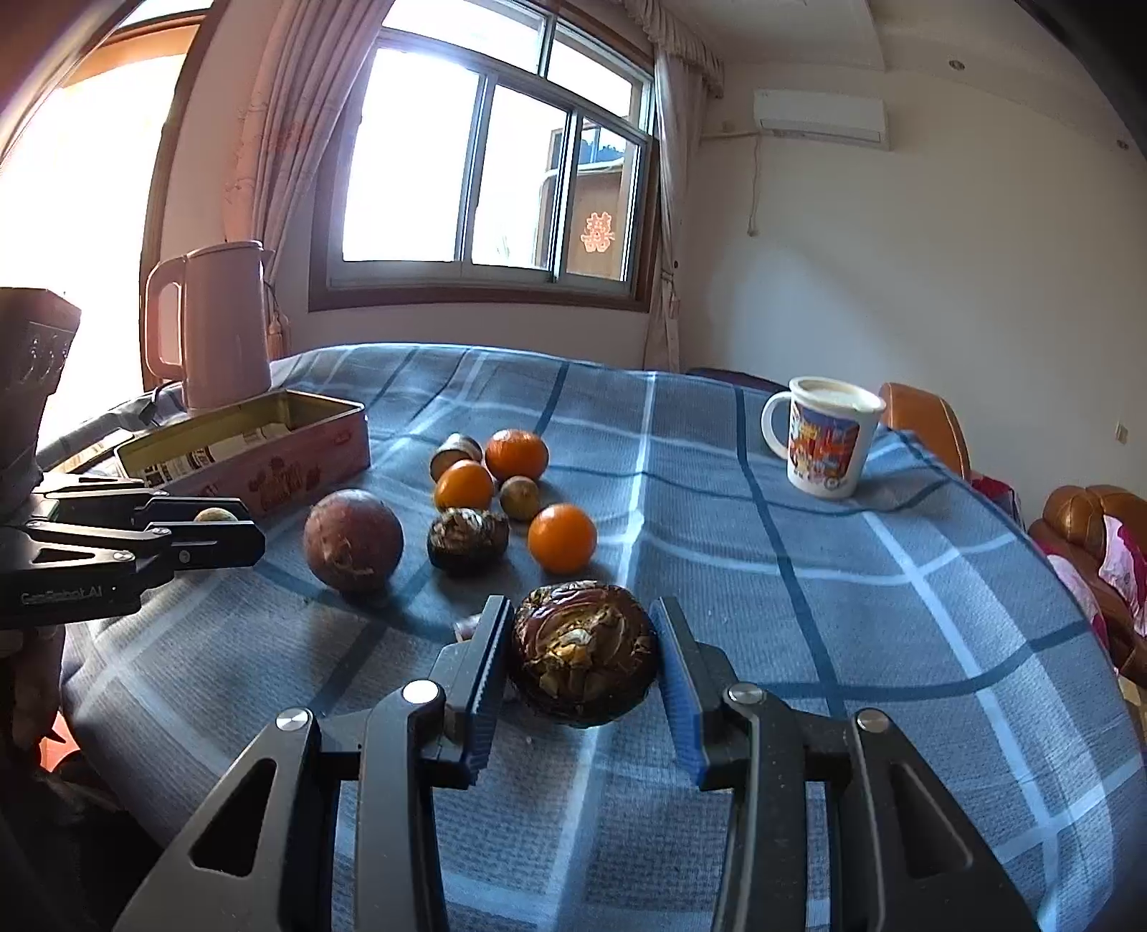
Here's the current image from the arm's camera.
Q: Relative to the dark brown fruit seen at (583, 658), tell me if the blue checked cloth seen at (902, 596) is right or left in the image.
A: right
Q: Compared with the dark brown fruit seen at (583, 658), is the blue checked cloth seen at (902, 596) farther from the camera or closer to it?
A: farther
Q: Is the dark brown fruit seen at (583, 658) too wide for a parallel gripper with a 20 mm stroke? Yes or no?
A: yes
